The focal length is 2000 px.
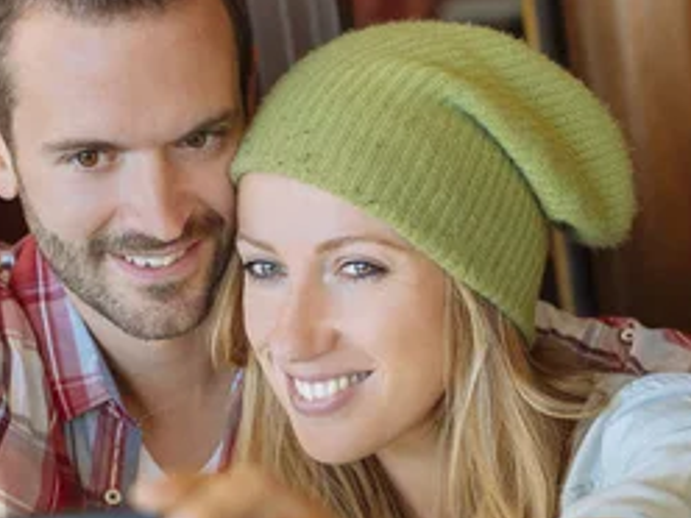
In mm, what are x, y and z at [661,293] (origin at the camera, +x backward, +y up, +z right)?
(-2117, -37, 334)

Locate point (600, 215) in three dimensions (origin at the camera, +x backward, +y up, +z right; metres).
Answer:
(-1.55, 0.03, 0.20)

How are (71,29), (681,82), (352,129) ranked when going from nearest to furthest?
(352,129) → (71,29) → (681,82)

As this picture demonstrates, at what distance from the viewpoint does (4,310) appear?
178cm

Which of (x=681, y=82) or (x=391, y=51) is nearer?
(x=391, y=51)

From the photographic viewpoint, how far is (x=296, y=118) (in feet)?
4.85

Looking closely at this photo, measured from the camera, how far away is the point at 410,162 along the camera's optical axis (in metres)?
1.42

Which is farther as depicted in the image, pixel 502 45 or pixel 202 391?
pixel 202 391

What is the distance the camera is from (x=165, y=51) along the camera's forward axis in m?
1.68

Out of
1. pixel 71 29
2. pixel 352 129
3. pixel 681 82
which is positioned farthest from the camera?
pixel 681 82

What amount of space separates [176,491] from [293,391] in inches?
25.5

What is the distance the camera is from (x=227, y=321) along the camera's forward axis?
172cm

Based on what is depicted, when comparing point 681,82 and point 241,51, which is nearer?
point 241,51

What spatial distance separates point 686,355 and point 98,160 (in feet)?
1.72

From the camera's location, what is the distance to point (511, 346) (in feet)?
4.90

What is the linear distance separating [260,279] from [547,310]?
0.29 meters

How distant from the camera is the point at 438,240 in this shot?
4.68 feet

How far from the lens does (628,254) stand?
2133mm

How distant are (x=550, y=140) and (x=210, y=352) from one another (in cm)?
44

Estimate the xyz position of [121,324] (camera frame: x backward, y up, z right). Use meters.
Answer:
(-1.73, -0.06, -0.19)

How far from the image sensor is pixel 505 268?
1.48m

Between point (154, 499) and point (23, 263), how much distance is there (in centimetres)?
104

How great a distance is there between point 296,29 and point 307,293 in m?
0.69
